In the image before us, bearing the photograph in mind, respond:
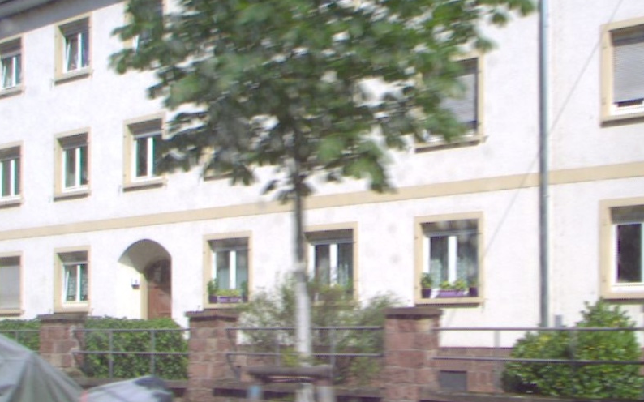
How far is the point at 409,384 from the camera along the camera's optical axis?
9.03 m

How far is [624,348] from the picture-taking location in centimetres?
1221

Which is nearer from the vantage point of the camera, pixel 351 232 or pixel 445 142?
pixel 445 142

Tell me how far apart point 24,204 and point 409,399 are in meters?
16.5

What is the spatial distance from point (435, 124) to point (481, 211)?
1049 centimetres

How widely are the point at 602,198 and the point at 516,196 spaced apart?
1.55 m

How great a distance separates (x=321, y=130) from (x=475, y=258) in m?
10.7

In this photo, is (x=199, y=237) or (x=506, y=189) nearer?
(x=506, y=189)

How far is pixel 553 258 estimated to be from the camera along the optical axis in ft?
47.1

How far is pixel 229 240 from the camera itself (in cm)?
1843

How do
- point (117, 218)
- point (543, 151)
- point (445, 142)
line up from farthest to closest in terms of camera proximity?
point (117, 218), point (543, 151), point (445, 142)

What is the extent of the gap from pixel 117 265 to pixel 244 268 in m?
3.74

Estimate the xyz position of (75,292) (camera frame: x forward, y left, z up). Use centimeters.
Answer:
(2167, 674, -240)

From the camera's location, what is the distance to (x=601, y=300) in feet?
43.3

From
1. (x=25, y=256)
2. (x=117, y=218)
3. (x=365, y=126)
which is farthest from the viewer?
(x=25, y=256)

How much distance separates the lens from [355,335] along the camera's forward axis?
1059 cm

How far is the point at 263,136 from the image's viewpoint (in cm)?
574

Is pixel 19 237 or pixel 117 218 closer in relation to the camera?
pixel 117 218

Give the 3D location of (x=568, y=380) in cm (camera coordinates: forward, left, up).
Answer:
(1173, -373, -259)

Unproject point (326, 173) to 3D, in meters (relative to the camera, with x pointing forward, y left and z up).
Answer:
(5.12, -0.03, 0.16)

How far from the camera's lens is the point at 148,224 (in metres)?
19.8

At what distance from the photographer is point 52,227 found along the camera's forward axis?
21.8 metres

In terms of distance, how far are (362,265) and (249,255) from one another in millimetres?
3033
